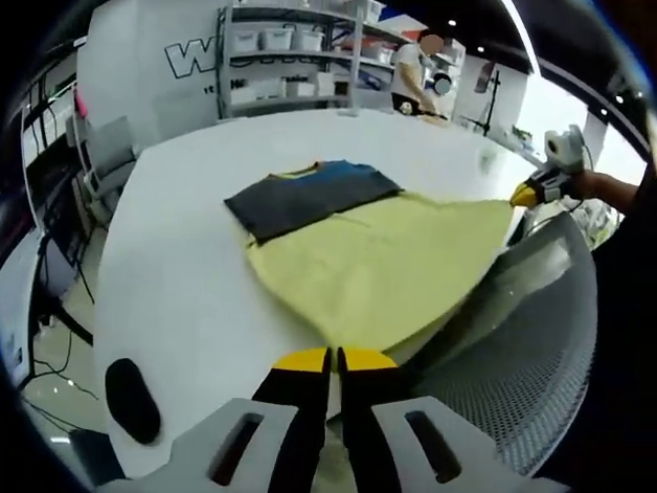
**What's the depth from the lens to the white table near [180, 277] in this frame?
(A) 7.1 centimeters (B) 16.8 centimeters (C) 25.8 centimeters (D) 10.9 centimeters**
(C) 25.8 centimeters

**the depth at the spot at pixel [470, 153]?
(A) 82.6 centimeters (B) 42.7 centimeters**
(A) 82.6 centimeters

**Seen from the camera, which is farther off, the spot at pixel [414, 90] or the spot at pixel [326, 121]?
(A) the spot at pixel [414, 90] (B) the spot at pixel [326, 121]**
(A) the spot at pixel [414, 90]

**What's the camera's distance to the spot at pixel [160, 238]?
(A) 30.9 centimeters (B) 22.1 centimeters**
(A) 30.9 centimeters

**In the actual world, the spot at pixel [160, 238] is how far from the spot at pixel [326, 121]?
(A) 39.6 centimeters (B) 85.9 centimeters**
(B) 85.9 centimeters

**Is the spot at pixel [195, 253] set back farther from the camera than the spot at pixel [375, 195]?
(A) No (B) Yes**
(A) No

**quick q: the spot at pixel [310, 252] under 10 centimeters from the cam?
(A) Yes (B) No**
(B) No

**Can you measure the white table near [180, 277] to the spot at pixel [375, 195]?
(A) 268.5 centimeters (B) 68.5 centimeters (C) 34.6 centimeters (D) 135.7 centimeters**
(C) 34.6 centimeters

